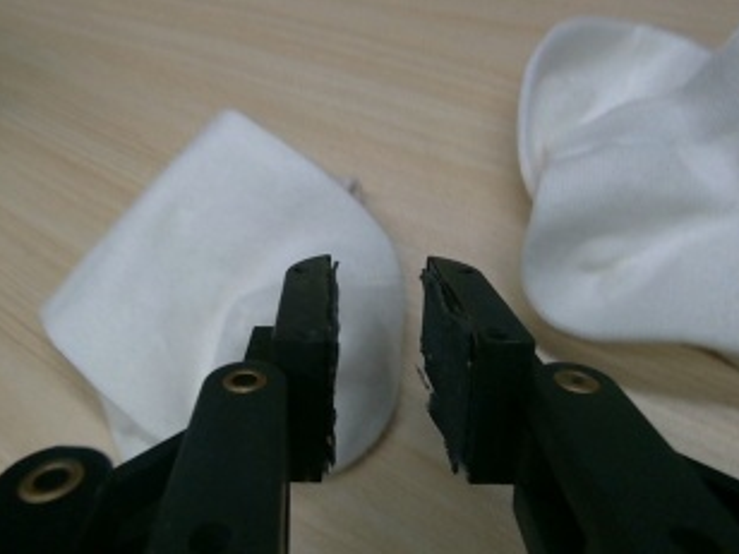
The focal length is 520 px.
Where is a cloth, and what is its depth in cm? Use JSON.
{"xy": [161, 300], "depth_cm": 14.7}
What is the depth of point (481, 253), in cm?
14.5
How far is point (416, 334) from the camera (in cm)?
13.1
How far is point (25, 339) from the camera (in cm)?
15.8
